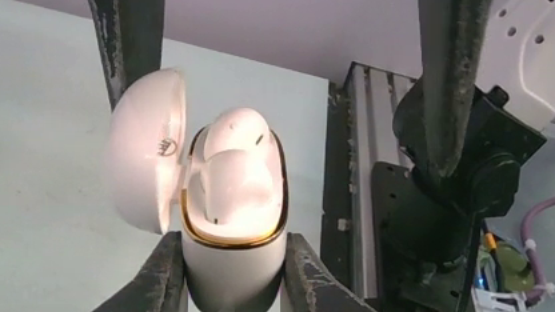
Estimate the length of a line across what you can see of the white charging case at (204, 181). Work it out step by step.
Physical size ≈ 5.0 cm
Edges: (127, 90), (279, 271)
Apparent size = √((279 - 127)² + (271 - 90)²) = 236 px
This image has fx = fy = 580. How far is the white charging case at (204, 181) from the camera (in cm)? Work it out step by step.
Distance from the camera = focal length × physical size / apparent size = 580 × 5.0 / 236 = 12.3 cm
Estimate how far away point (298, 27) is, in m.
0.69
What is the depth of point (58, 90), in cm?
53.8
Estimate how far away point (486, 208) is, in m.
0.37
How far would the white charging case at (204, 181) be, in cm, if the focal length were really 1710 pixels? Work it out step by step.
Distance from the camera = focal length × physical size / apparent size = 1710 × 5.0 / 236 = 36.2 cm
